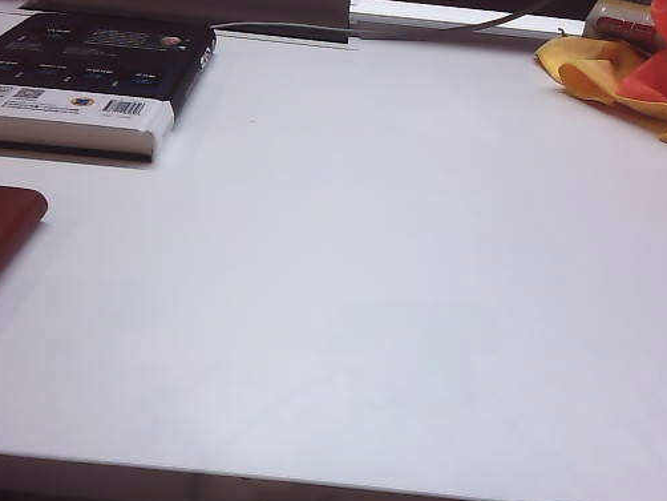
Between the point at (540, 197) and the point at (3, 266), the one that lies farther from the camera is the point at (540, 197).
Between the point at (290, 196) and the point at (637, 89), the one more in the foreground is the point at (290, 196).
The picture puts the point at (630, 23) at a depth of 65 cm.
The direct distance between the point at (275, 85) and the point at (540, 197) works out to 27 cm.
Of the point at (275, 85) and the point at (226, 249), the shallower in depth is the point at (226, 249).
